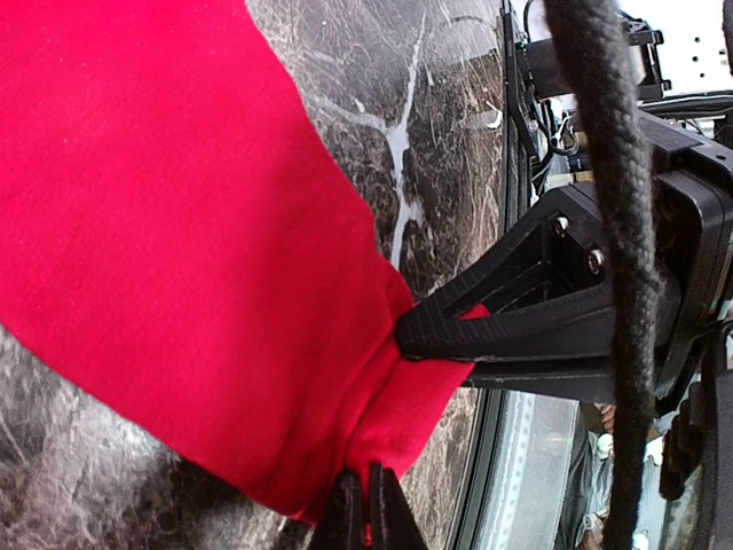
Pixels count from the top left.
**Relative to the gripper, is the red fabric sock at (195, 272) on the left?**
Yes

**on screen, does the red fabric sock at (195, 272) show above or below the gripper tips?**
Above

